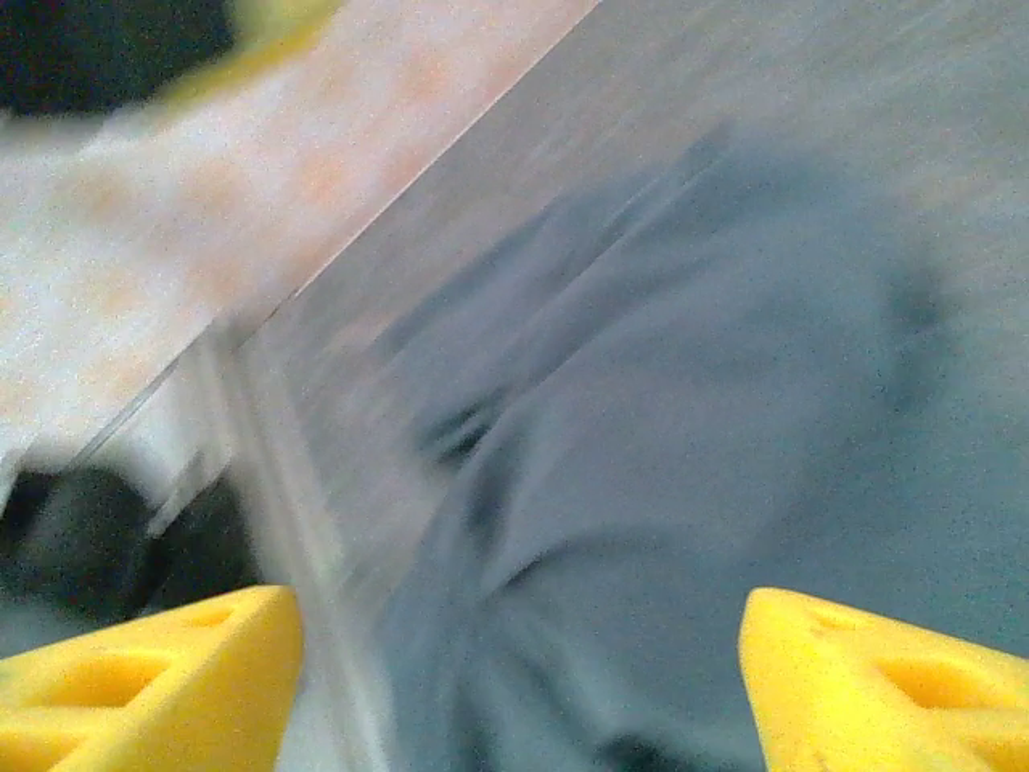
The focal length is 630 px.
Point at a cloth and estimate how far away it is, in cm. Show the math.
Location: (677, 393)
Edge pixels: (402, 582), (948, 367)
Apparent size = sqrt((948 - 402)^2 + (582 - 367)^2) = 587 px
Actual size ≈ 29.5 cm
Depth = focal length * actual size / apparent size = 630 * 29.5 / 587 = 31.7 cm
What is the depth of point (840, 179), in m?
0.34
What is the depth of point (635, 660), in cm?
27.1
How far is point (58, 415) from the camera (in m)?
0.62
